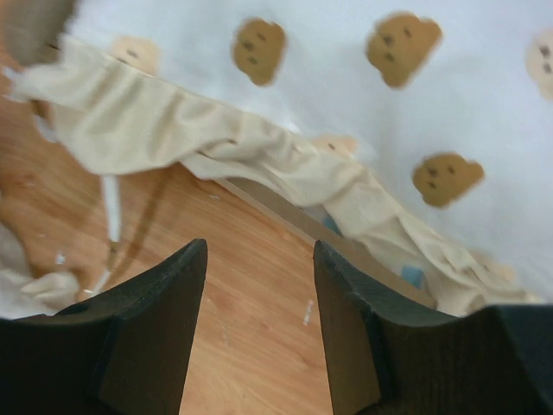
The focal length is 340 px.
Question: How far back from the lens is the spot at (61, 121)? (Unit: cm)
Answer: 22.7 cm

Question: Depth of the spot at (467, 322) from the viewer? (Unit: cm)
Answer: 3.9 cm

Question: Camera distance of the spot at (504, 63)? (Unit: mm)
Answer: 180 mm

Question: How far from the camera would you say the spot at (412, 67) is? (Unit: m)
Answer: 0.184 m

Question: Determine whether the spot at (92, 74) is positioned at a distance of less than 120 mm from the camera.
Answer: Nope

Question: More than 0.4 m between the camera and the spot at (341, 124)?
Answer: Nope

